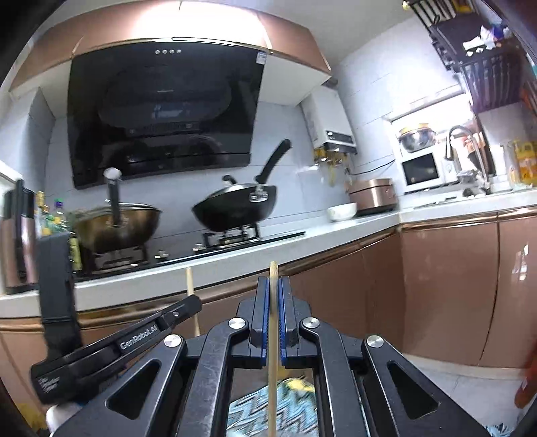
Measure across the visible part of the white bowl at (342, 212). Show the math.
Physical size ≈ 18.1 cm
Edge pixels: (327, 216), (357, 209)
Size in the image = √((357 - 327)² + (216 - 209)²) = 31 px
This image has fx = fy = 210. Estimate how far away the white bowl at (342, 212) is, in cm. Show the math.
Depth = focal length × physical size / size in the image = 210 × 18.1 / 31 = 122.6 cm
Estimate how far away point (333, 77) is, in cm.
143.4
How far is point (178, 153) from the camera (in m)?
0.809
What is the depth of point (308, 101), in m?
1.225
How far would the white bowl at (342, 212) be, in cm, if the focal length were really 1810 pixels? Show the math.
Depth = focal length × physical size / size in the image = 1810 × 18.1 / 31 = 1056.8 cm
